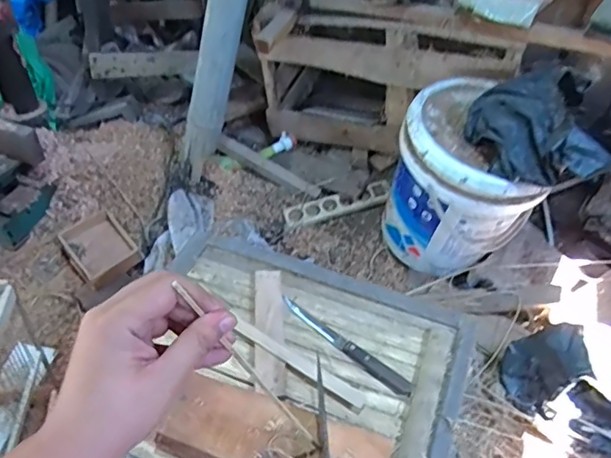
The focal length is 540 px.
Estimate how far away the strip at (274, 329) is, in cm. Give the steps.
Opposite edges: (273, 270), (276, 394)
Actual span across the view ≈ 15.5 cm
Apparent span = √((276 − 273)² + (394 − 270)²) = 124 px
Depth = focal length × actual span ÷ apparent span = 540 × 15.5 ÷ 124 = 67.5 cm
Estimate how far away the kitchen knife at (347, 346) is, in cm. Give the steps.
Opposite edges: (283, 297), (410, 393)
Actual span across the view ≈ 19.5 cm
Apparent span = √((410 − 283)² + (393 − 297)²) = 159 px
Depth = focal length × actual span ÷ apparent span = 540 × 19.5 ÷ 159 = 66.2 cm
